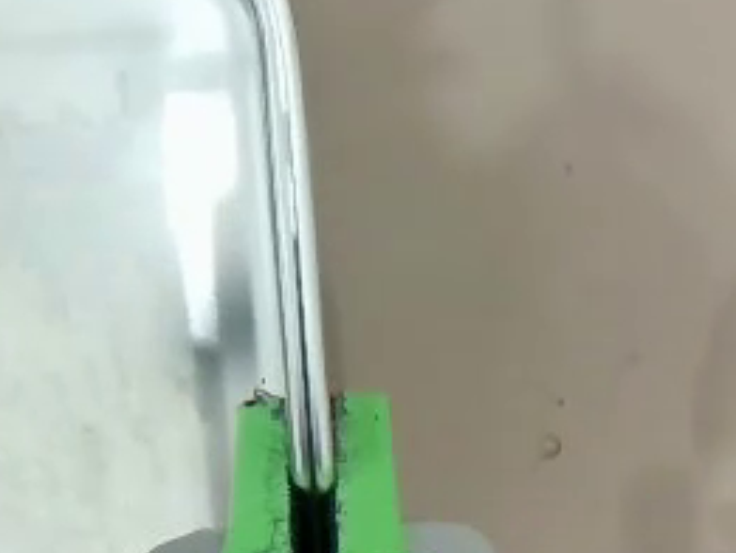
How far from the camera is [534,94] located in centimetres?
18.0

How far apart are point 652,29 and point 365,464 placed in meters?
0.096

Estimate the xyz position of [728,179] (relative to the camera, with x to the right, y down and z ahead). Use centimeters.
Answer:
(6.8, -1.8, 18.4)

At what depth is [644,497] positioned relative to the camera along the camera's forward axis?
0.656 ft

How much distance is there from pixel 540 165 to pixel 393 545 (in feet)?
0.285

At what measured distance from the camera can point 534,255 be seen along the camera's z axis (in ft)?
0.614

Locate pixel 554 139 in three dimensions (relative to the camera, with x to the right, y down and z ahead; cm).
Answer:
(3.4, -2.4, 18.2)

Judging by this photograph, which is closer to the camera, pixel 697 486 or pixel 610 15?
pixel 610 15

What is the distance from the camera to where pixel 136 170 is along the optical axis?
17.9 cm

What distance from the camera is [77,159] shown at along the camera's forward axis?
17.8 cm

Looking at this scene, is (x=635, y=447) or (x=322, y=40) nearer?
(x=322, y=40)

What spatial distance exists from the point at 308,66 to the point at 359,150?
0.018m

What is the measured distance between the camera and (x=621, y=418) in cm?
19.5

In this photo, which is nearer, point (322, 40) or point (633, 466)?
point (322, 40)

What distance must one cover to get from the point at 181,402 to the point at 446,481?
0.176 ft

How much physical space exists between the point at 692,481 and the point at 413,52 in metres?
0.102

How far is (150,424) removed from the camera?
0.628 ft

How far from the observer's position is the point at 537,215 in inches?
7.29

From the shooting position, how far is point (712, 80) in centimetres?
17.9

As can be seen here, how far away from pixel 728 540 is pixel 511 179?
0.298 feet

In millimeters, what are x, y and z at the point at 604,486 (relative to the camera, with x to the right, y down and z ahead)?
(47, 42, 199)
